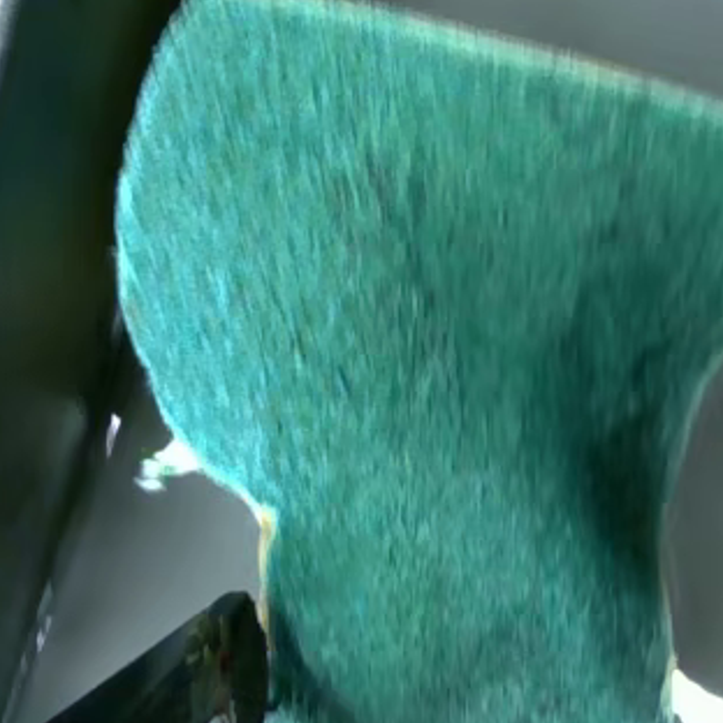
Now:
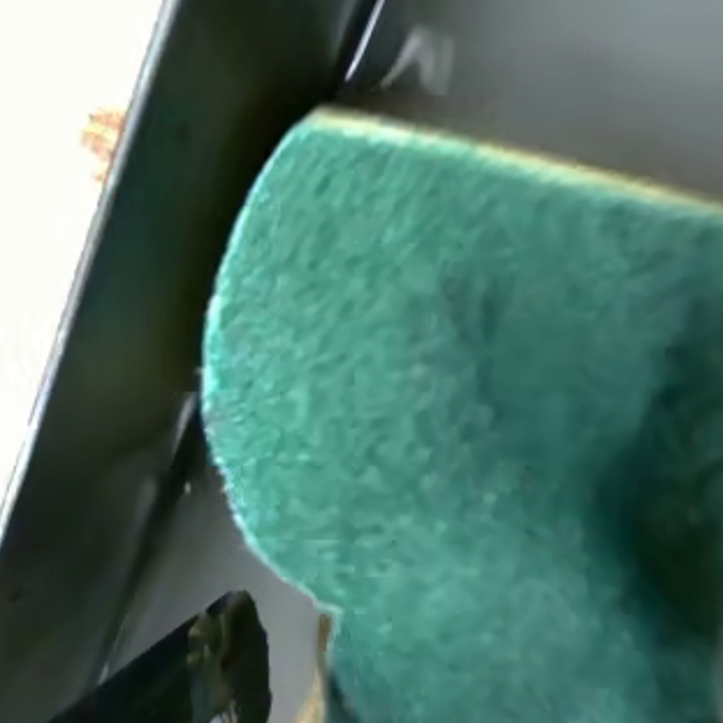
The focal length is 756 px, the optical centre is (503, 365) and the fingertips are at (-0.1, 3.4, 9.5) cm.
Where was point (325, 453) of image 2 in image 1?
[249, 339]
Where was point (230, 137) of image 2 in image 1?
[128, 3]
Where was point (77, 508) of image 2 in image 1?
out of view
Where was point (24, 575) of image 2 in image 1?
out of view
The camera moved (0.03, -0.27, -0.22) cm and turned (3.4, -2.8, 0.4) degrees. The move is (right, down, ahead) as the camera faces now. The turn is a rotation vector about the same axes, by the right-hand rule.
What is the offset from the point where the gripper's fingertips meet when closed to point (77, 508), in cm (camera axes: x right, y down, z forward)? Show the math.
Same point in image 1: out of view, so can't triangulate
Depth by eye ≈ 8.7 cm
Right of the camera = (x − centre x) × depth ÷ focal length = (77 − 503) × 8.7 ÷ 756 = -4.9 cm
Down from the camera = (y − centre y) × depth ÷ focal length = (508 − 365) × 8.7 ÷ 756 = 1.6 cm
From the fingertips = (right, down, depth) − fingertips = (-4.9, 1.6, 8.7) − (-0.1, 3.4, 9.5) = (-4.8, -1.8, -0.8) cm
Between the fingers? no
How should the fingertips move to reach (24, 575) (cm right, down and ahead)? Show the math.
Same point in image 1: out of view, so can't triangulate
Depth by eye ≈ 8.2 cm
Right of the camera = (x − centre x) × depth ÷ focal length = (24 − 503) × 8.2 ÷ 756 = -5.2 cm
Down from the camera = (y − centre y) × depth ÷ focal length = (575 − 365) × 8.2 ÷ 756 = 2.3 cm
From the fingertips = (right, down, depth) − fingertips = (-5.2, 2.3, 8.2) − (-0.1, 3.4, 9.5) = (-5.1, -1.1, -1.3) cm
Between the fingers? no
